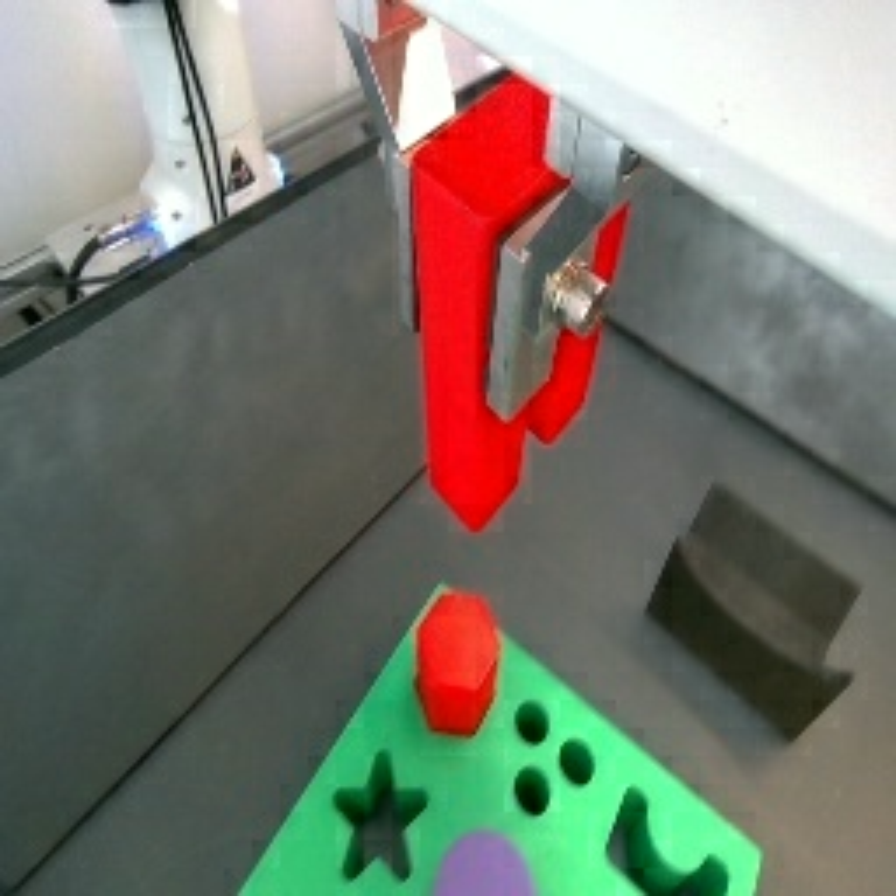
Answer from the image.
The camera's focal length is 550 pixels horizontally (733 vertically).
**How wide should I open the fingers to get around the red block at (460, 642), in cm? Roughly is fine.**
4 centimeters

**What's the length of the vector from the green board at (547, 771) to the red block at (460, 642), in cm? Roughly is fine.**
8 centimeters

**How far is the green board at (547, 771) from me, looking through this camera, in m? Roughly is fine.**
0.33 meters

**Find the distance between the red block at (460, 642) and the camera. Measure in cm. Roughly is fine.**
32 centimeters

